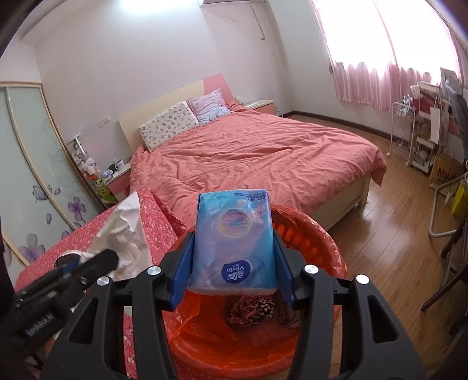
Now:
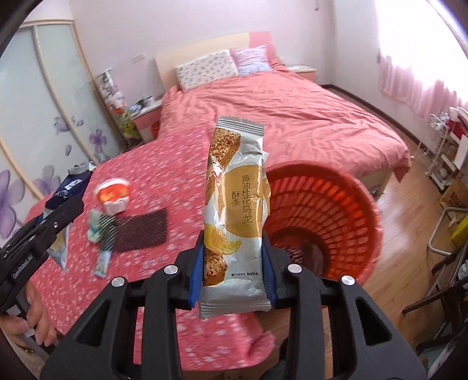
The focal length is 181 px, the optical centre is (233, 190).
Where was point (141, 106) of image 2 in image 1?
[112, 170]
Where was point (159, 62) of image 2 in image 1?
[123, 124]
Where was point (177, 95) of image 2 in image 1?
[143, 156]
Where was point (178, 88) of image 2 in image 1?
[144, 148]
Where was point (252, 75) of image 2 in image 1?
[212, 122]
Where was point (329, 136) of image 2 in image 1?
[290, 165]
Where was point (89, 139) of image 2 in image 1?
[67, 207]
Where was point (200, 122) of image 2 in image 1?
[161, 181]
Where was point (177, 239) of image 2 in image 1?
hidden
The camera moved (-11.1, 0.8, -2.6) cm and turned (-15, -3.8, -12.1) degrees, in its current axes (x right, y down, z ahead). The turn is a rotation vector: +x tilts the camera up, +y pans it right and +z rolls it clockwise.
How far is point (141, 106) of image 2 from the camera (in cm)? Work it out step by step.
In image 1: (112, 170)
Lens distortion: too large to triangulate
Depth by eye ≈ 177.5 cm
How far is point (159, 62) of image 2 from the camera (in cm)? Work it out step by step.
In image 1: (123, 124)
Lens distortion: too large to triangulate
Depth by eye ≈ 157.2 cm
